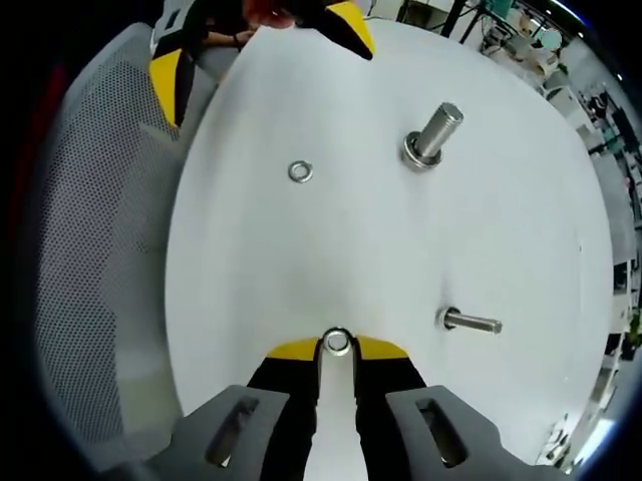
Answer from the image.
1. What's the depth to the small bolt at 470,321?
112 millimeters
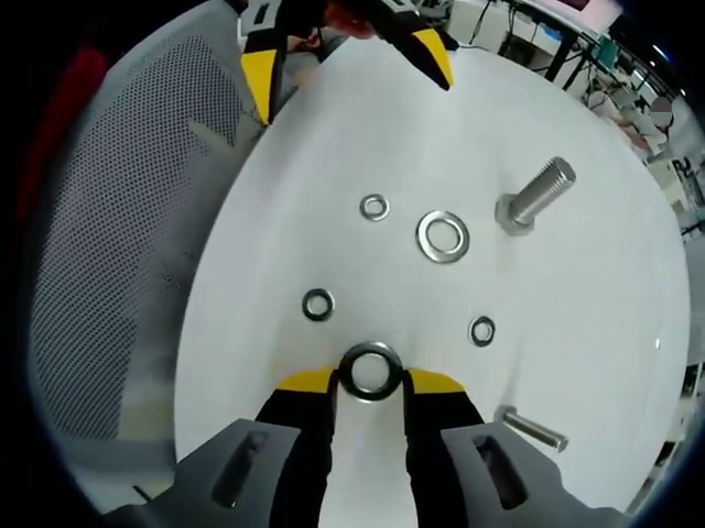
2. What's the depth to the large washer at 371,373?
124 millimeters
